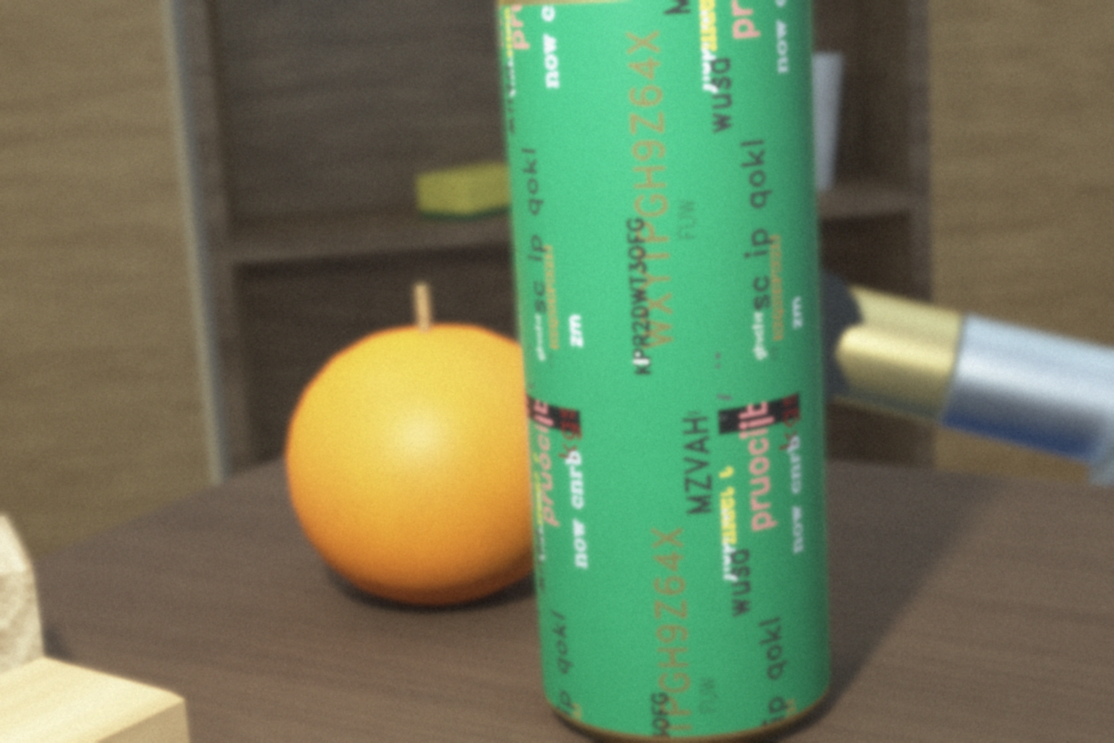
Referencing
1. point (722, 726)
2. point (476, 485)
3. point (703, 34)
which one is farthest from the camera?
point (476, 485)

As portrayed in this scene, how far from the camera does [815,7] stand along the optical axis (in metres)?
1.638

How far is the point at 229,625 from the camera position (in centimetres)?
39.2

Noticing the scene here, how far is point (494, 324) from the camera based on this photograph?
1665mm

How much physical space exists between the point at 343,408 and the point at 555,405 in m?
0.081

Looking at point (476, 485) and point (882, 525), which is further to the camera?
point (882, 525)

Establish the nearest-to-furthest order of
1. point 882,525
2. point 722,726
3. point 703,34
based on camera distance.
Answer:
point 703,34
point 722,726
point 882,525

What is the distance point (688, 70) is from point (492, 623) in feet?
0.475

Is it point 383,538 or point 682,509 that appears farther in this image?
point 383,538

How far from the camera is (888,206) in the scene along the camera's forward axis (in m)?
1.524

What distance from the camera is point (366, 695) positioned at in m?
0.349

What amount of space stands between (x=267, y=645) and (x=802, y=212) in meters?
0.152

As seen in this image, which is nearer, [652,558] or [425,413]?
[652,558]

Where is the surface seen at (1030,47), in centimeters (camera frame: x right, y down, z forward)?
(69.3, -47.4, 265.0)

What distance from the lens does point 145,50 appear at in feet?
8.218

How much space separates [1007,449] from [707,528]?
2567 millimetres

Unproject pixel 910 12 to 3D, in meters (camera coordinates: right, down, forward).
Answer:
(0.291, -0.296, 1.491)

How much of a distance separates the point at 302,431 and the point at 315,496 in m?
0.015

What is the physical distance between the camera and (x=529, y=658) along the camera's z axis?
0.363 meters

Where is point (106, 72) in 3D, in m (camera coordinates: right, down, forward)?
(-0.623, -0.414, 2.505)

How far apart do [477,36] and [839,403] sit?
19.07 inches

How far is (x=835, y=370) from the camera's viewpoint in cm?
69.0

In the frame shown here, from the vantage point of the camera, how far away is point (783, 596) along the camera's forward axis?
1.019 feet
